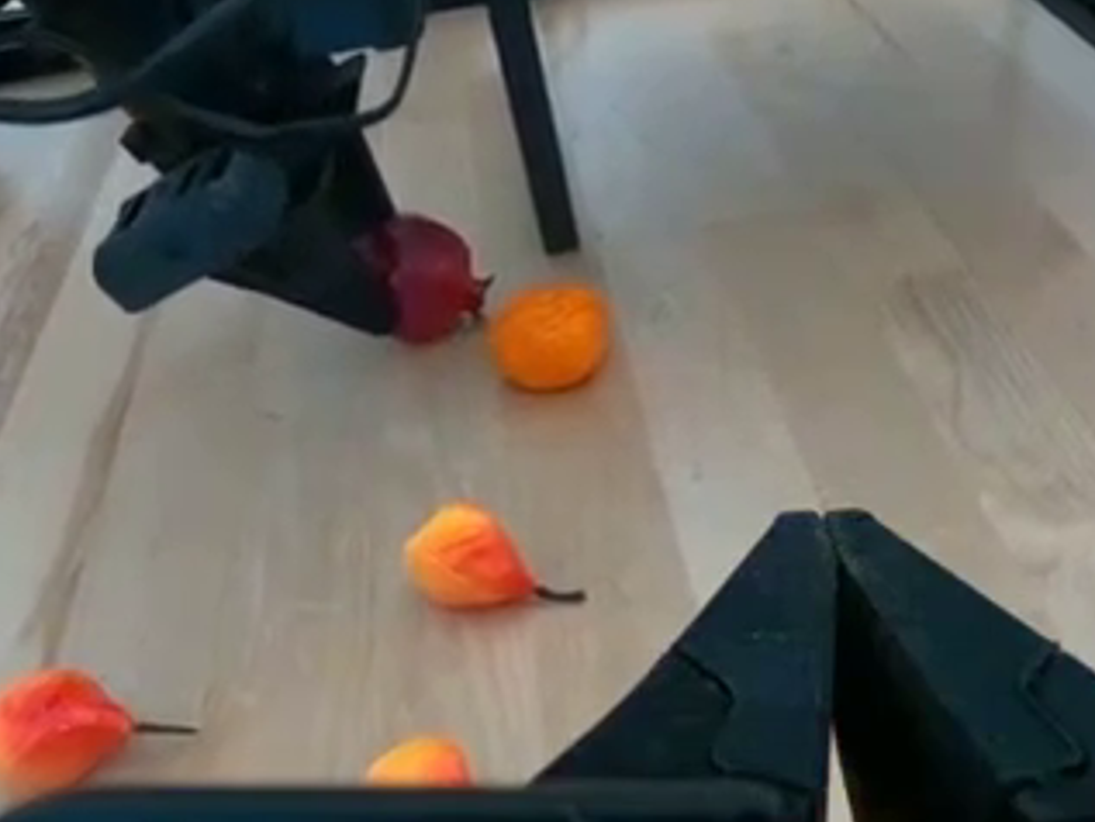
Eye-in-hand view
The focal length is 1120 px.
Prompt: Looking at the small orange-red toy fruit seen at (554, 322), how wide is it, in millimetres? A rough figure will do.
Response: The true width of the small orange-red toy fruit seen at (554, 322) is 42mm.

